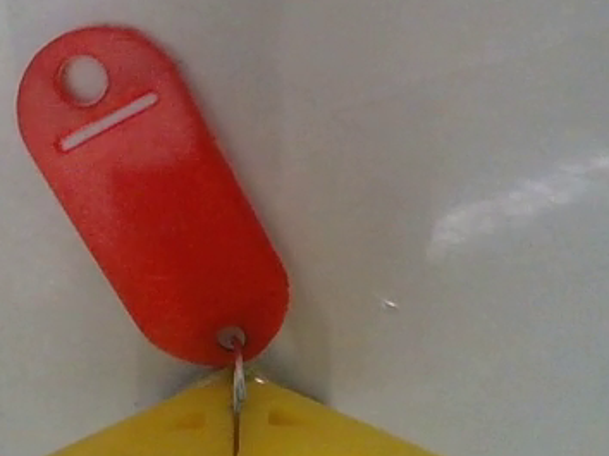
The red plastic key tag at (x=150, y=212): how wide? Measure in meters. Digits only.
0.022
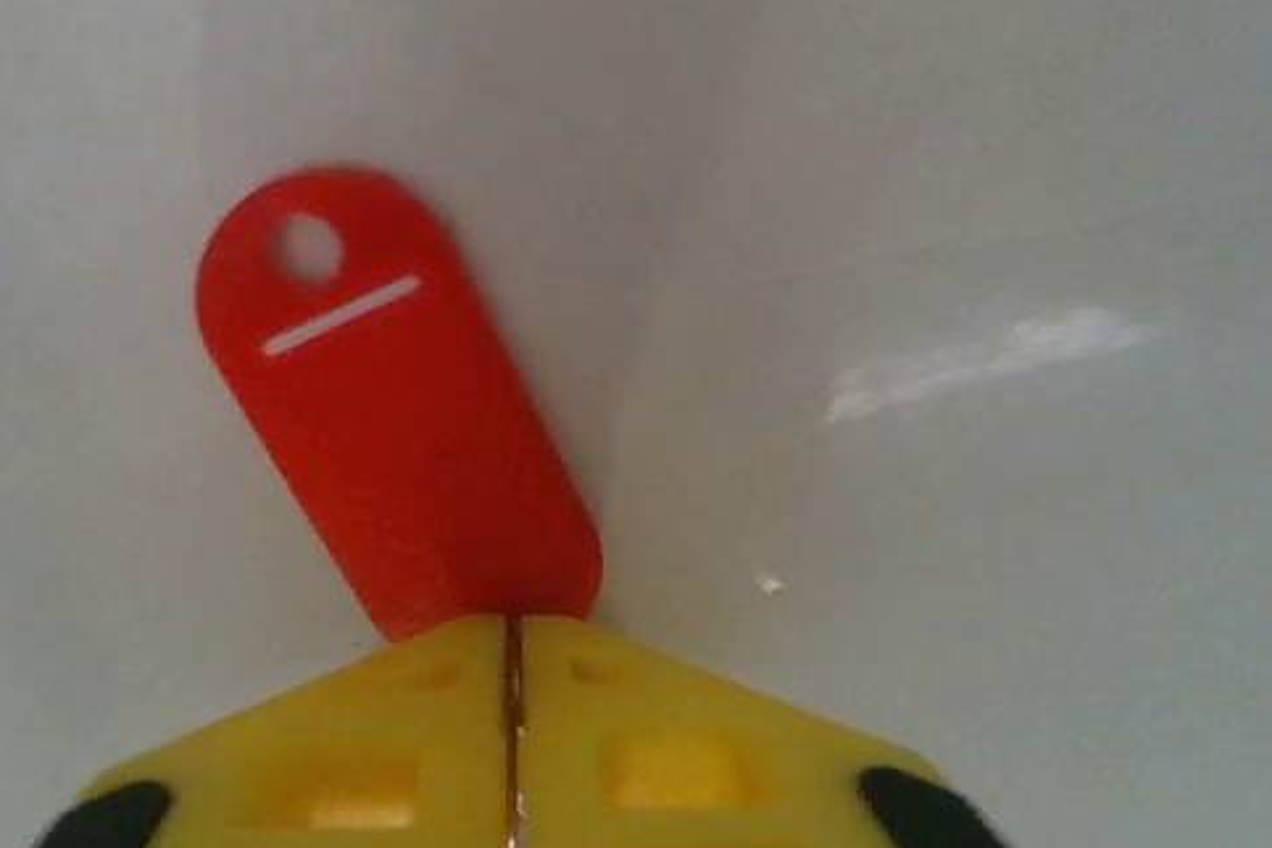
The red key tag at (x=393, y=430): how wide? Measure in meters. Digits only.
0.022
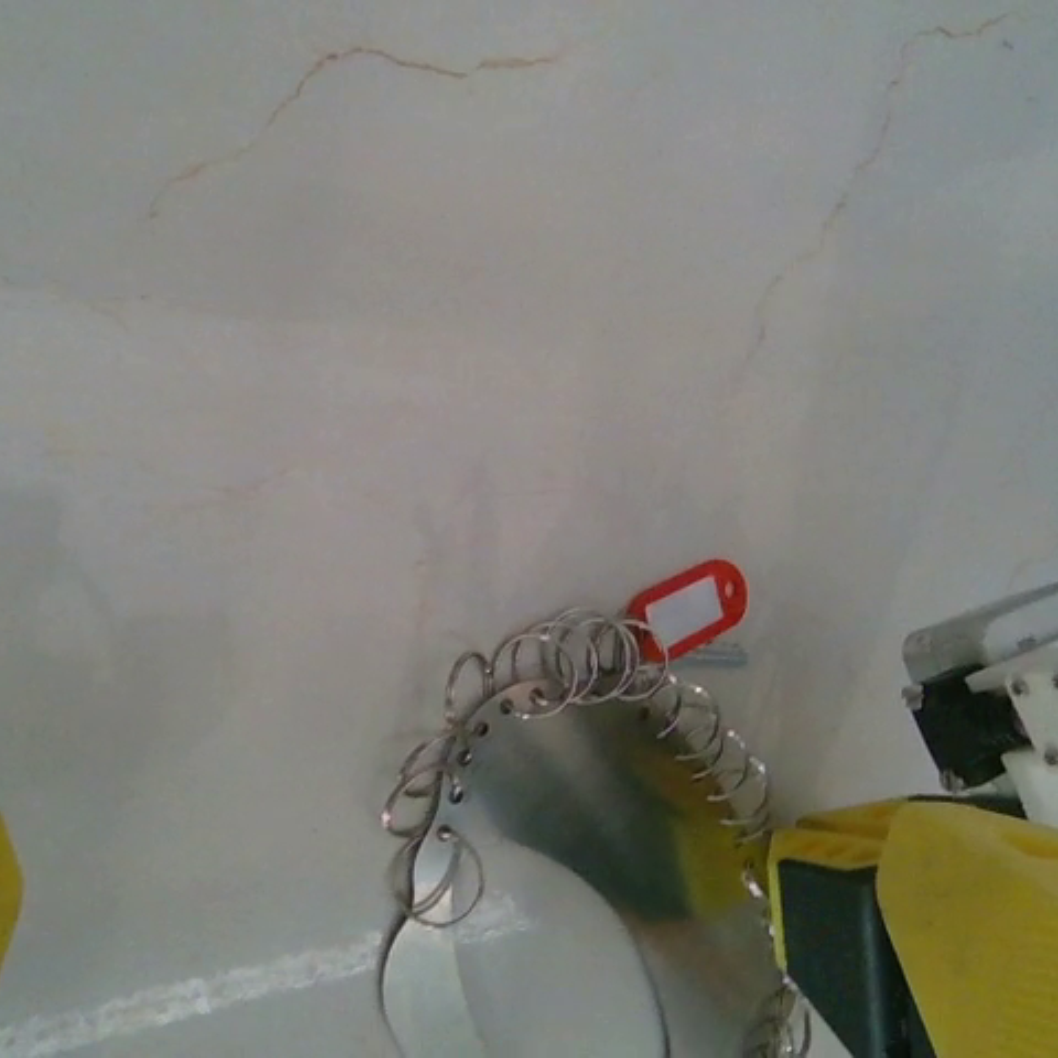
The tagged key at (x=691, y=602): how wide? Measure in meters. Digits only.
0.024
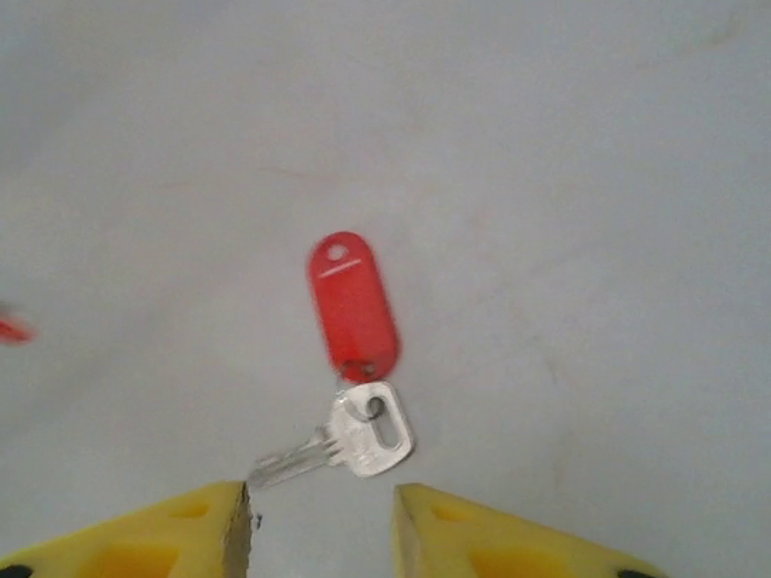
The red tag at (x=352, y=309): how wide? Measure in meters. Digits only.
0.022
